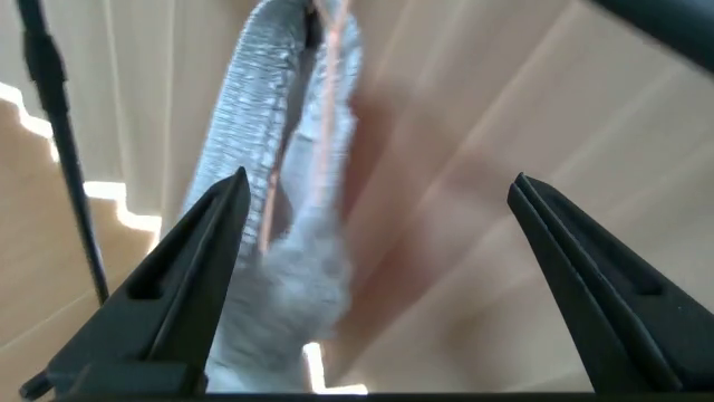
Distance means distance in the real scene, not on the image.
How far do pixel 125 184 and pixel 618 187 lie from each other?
977 millimetres

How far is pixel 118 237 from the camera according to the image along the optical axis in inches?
38.07

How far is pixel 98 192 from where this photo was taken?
94.0 cm

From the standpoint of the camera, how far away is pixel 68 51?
0.606m

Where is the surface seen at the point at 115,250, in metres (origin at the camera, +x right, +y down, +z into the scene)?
(-0.646, 0.135, 0.963)

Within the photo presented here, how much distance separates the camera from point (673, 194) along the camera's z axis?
0.325 metres

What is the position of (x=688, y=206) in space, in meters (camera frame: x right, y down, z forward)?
(0.305, 0.005, 0.326)

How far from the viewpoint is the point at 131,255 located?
37.90 inches

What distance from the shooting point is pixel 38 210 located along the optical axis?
954mm

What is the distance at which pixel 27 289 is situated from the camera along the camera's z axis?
84.9 cm

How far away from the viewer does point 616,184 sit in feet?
1.125

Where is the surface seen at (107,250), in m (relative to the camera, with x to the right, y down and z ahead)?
(-0.657, 0.133, 0.948)

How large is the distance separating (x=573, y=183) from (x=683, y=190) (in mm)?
85

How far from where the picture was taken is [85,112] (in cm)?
70.7

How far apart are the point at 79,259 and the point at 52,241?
82 mm

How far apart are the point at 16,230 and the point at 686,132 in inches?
51.31
